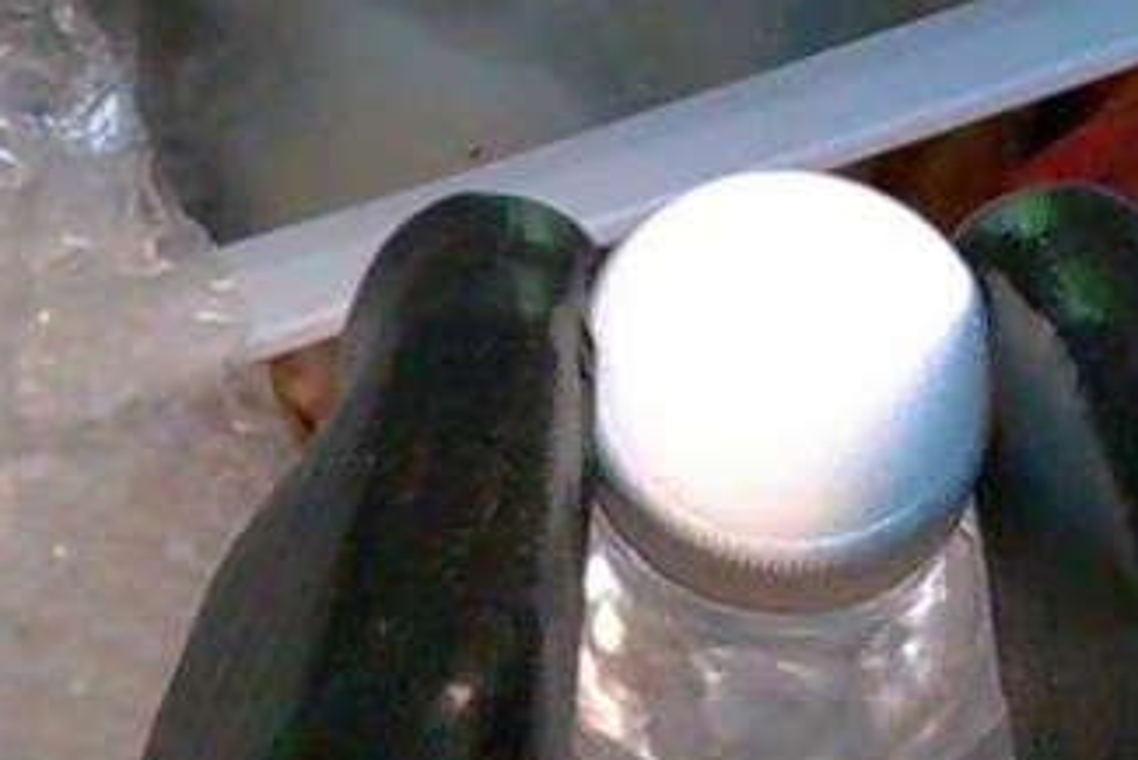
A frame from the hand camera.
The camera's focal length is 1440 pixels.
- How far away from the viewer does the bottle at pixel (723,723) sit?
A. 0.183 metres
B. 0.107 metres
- B. 0.107 metres
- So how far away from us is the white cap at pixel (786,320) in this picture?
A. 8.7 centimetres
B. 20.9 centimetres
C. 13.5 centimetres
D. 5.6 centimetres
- A. 8.7 centimetres
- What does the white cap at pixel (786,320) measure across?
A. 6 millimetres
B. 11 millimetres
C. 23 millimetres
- C. 23 millimetres
